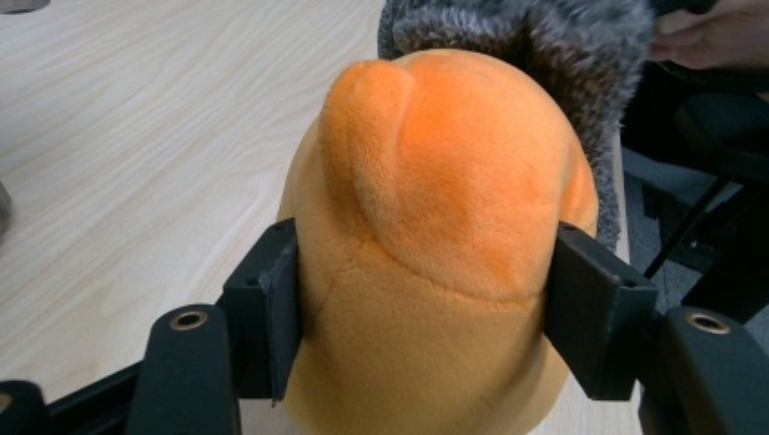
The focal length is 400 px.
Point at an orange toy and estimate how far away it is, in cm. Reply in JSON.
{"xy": [436, 236], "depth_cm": 7.4}
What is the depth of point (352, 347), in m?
0.079
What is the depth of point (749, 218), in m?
0.394
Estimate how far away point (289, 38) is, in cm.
36.0
